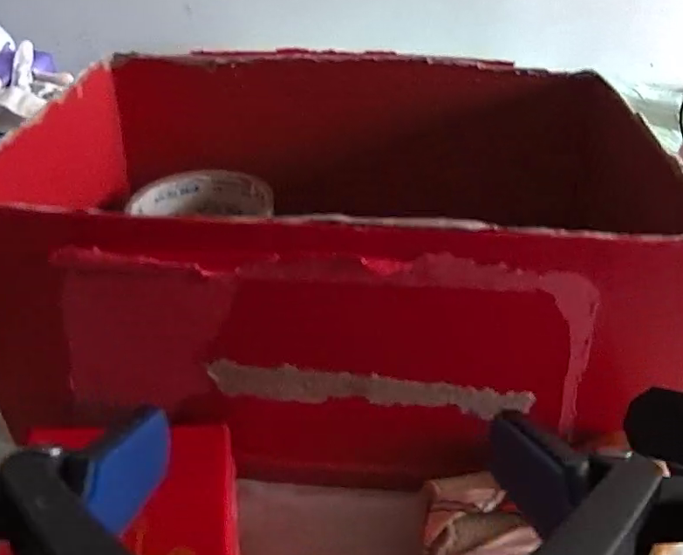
Q1. the spot at pixel (445, 427) further than 30 cm from cam
True or false?
A1. False.

Q2. Work out how far the spot at pixel (45, 333) is from the camera's viewpoint. [centimeters] Answer in a sentence.
A2. The spot at pixel (45, 333) sits about 23.3 cm away.

Q3. Is the gap between the camera and the spot at pixel (622, 69) smaller than 40 cm? True or false?
A3. False.

Q4. Please tell me whether the spot at pixel (280, 250) or the spot at pixel (681, 44) is farther from the camera. Answer in a sentence.
A4. The spot at pixel (681, 44) is further.

Q5. What's the straight distance from the spot at pixel (373, 479) over to the spot at pixel (45, 333) (centimeters)? Tell me briefly.
A5. roughly 14.6 cm

Q6. Guess how far the spot at pixel (12, 407) is from the lens. [centimeters] Tell me briefly.
A6. Roughly 26.1 cm from the viewpoint.

